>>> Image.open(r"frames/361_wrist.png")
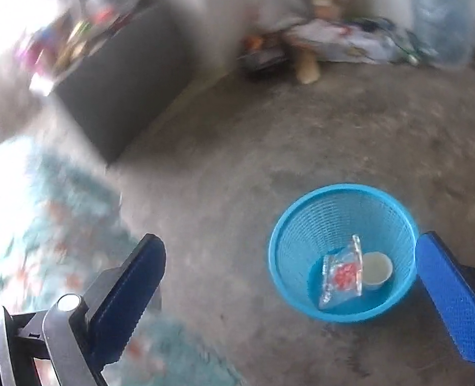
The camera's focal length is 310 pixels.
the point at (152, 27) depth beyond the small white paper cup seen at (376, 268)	521 millimetres.
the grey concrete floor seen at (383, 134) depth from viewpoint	846 millimetres.
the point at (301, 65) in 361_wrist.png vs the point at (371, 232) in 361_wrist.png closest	The point at (371, 232) in 361_wrist.png.
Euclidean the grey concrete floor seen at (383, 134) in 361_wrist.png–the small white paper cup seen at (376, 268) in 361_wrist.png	478 millimetres.
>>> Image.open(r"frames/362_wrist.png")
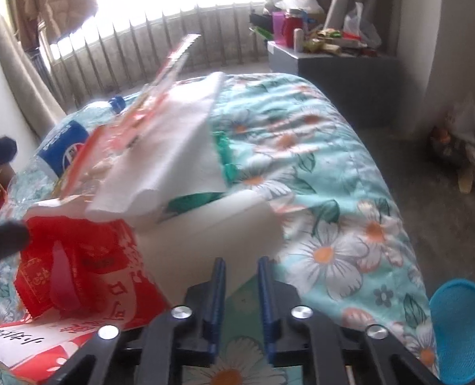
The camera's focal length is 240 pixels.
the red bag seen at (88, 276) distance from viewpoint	162 millimetres.
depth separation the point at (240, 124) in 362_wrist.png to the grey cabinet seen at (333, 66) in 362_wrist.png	540 millimetres.
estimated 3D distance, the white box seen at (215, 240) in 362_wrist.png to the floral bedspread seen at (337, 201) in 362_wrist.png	122 millimetres.
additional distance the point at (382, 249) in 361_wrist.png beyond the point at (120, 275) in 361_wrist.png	471 millimetres.
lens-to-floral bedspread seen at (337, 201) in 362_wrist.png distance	205 millimetres.
